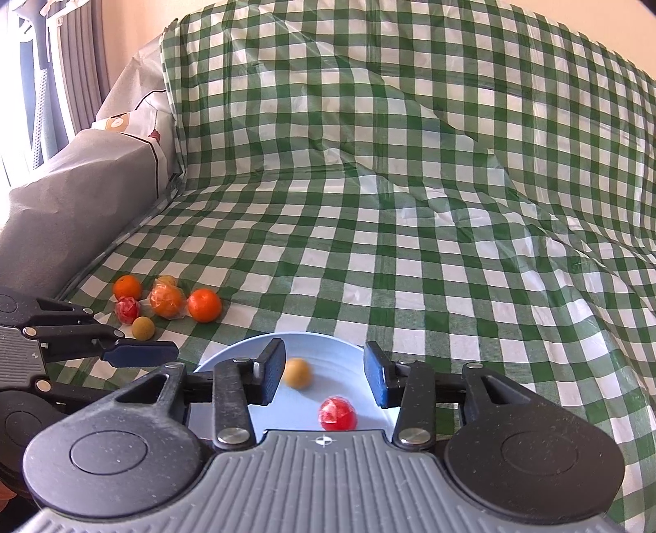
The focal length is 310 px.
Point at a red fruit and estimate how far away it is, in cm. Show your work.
Pixel: (337, 413)
Edges: (317, 413), (356, 413)
Size in the image = 356 - 317 = 39 px
Physical size ≈ 2.9 cm
Depth = focal length × physical size / size in the image = 310 × 2.9 / 39 = 23.1 cm
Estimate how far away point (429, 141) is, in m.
0.485
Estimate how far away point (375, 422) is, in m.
0.226
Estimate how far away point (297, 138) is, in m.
0.511
